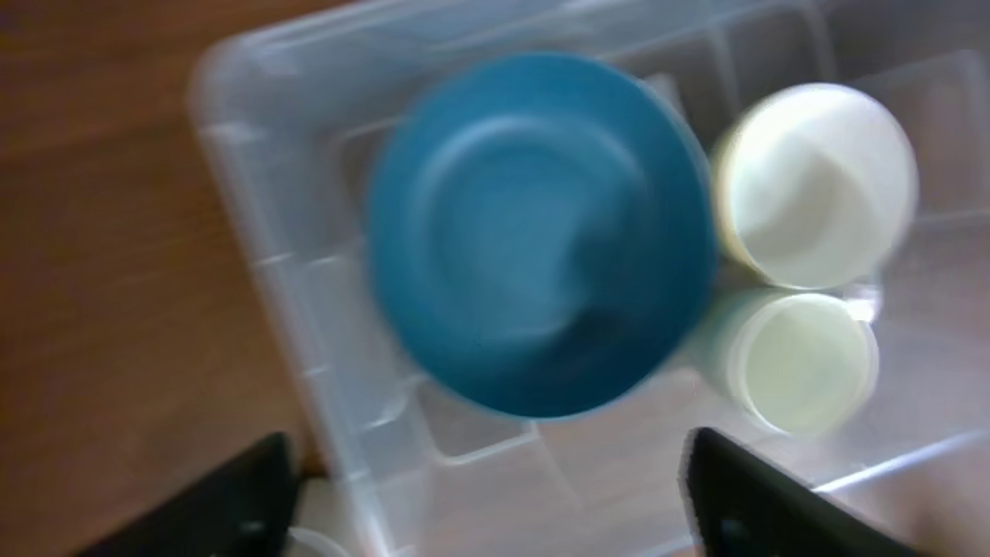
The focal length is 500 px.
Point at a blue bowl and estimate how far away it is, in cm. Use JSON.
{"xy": [542, 237], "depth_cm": 32.7}
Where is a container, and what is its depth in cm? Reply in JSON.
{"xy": [472, 485], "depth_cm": 36.7}
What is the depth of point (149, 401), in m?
0.342
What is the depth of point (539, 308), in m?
0.327
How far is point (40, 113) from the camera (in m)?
0.320
